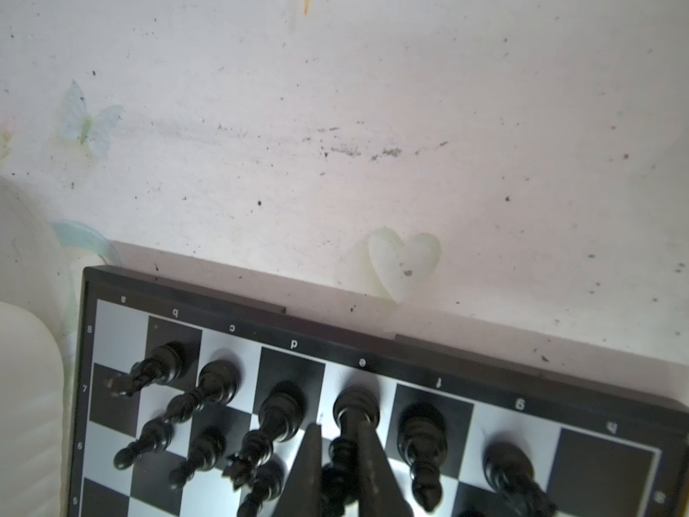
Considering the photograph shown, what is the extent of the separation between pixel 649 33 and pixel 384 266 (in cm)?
13.3

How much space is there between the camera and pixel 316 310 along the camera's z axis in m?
0.145

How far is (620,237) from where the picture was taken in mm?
121

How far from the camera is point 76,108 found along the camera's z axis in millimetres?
173

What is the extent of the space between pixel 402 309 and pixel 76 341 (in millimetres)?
200

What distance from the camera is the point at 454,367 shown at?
4.64 inches

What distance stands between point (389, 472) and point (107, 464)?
0.175 m

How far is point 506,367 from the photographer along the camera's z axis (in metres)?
0.117

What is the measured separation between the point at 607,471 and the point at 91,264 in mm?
269

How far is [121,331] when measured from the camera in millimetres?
148

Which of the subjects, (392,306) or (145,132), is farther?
(145,132)

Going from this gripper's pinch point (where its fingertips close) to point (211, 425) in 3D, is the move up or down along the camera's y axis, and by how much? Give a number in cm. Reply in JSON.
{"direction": "down", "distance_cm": 2.2}

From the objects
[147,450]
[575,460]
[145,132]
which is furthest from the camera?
[145,132]

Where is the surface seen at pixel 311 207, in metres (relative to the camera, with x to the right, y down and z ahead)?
(-0.017, -0.023, 0.146)

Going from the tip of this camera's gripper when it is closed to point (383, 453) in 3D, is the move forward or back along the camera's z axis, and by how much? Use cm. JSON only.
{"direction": "back", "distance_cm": 1.8}

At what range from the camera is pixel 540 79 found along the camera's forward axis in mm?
127

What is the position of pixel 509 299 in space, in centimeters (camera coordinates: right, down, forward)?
(7.3, 1.8, 12.9)

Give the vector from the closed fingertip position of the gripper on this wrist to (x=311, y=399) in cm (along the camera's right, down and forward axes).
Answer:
(-1.2, 0.5, 3.7)

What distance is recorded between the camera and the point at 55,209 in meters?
0.177

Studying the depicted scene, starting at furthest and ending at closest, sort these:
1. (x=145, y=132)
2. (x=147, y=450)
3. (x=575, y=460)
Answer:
(x=145, y=132) > (x=147, y=450) > (x=575, y=460)

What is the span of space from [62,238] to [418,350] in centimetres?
21.7

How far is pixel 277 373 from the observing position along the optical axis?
0.132 meters

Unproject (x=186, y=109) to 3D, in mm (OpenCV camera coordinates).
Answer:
(-86, -75, 159)

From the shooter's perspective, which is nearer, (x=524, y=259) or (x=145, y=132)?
(x=524, y=259)

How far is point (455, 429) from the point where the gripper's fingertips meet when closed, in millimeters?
56
